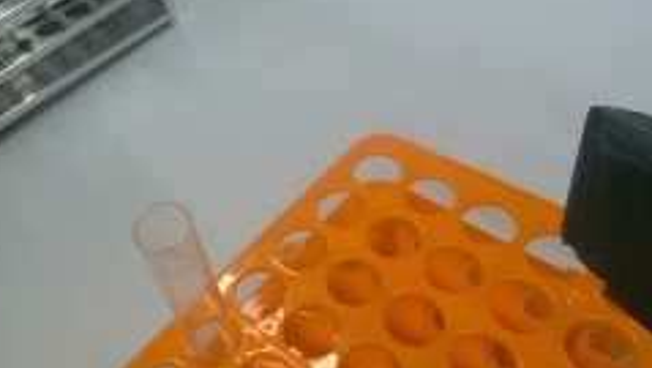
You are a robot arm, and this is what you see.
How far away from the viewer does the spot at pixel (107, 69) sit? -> 38.4 cm
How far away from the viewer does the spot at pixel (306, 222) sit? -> 22.1 cm
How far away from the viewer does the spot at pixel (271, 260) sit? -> 21.1 cm
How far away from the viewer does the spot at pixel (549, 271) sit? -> 20.2 cm
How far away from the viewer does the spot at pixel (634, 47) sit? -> 34.2 cm
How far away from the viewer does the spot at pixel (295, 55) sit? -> 37.2 cm
